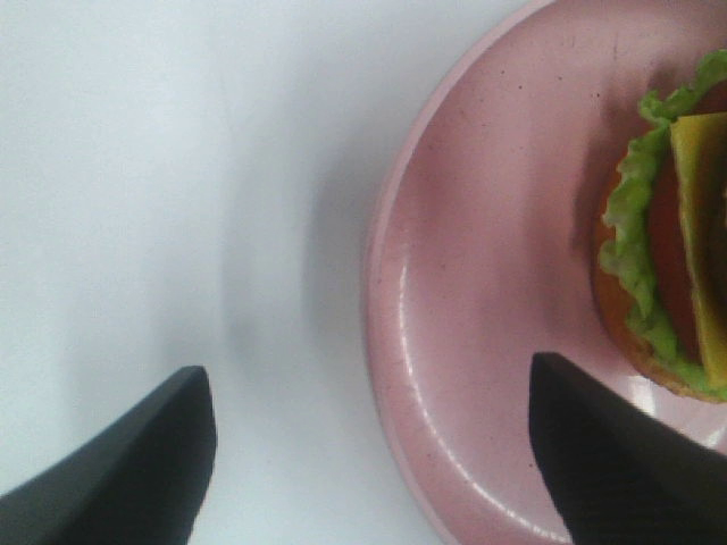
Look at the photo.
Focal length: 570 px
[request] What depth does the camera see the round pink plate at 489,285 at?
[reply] about 195 mm
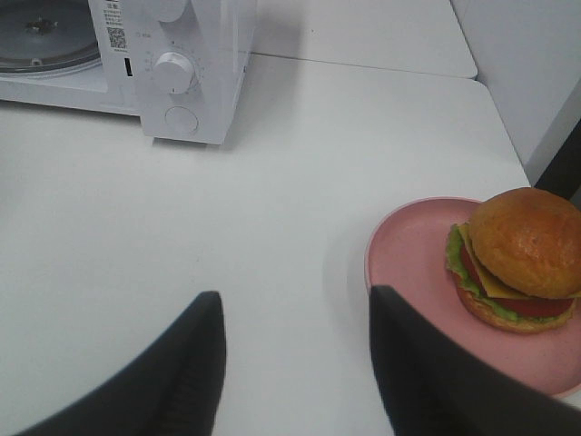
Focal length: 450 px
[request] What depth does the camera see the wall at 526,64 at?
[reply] about 580 mm
